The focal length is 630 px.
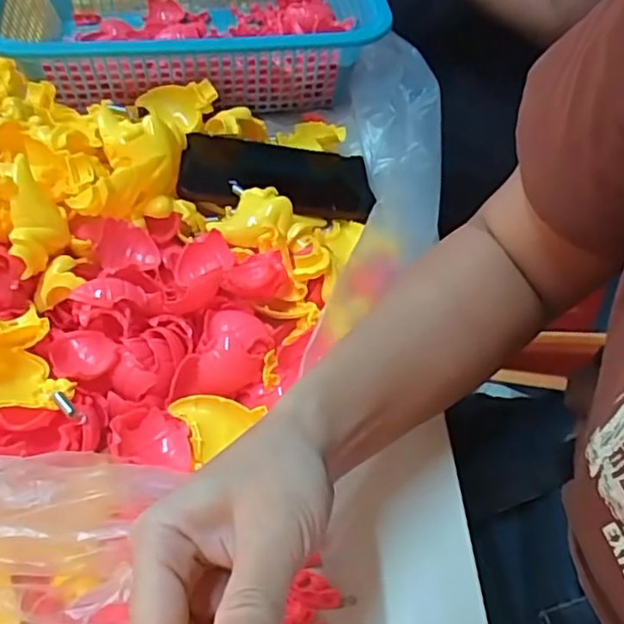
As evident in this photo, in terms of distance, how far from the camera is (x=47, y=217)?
0.42 m

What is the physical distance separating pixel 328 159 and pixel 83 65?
0.22m

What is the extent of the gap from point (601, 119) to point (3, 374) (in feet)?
1.12

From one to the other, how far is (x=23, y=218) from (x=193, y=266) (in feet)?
0.38

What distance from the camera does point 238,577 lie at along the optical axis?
0.679 ft

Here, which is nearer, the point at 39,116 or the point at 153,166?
the point at 153,166

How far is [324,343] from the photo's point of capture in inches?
15.21

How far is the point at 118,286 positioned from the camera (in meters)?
0.40

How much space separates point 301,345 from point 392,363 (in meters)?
0.11

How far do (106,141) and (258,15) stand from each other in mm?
320

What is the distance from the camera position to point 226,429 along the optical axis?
1.296 ft

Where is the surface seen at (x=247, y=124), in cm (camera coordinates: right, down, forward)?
(-5.5, -15.8, 53.6)

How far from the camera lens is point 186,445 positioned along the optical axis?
37.3 cm

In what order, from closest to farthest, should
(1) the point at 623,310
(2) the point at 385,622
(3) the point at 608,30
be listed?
(3) the point at 608,30 → (1) the point at 623,310 → (2) the point at 385,622

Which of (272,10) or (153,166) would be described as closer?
(153,166)

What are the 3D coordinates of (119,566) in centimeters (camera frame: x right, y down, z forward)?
(-10.1, 13.4, 32.3)

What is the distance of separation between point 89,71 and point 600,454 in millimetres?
481

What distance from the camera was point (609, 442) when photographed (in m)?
0.29

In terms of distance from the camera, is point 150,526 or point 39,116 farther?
point 39,116

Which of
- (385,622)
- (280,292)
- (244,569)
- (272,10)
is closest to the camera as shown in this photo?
(244,569)

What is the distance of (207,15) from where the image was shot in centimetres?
70.7

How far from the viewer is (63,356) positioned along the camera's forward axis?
1.293 ft

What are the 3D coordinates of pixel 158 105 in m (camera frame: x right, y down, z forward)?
(-0.132, -0.178, 0.548)
